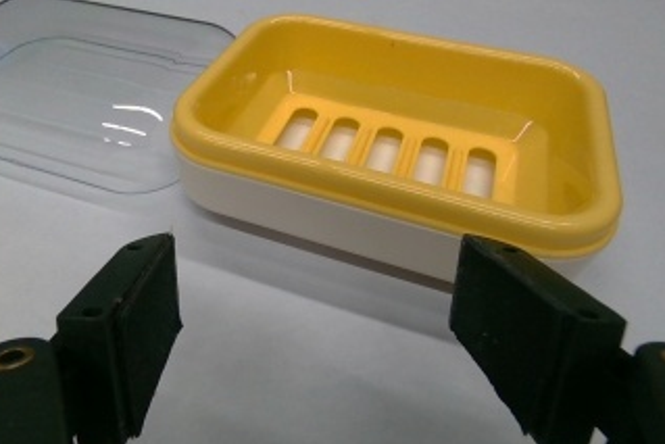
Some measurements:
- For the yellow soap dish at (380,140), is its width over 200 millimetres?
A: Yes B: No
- B
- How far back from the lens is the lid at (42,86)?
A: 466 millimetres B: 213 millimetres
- B
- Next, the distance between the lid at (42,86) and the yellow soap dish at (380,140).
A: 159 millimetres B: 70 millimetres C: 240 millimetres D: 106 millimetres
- A
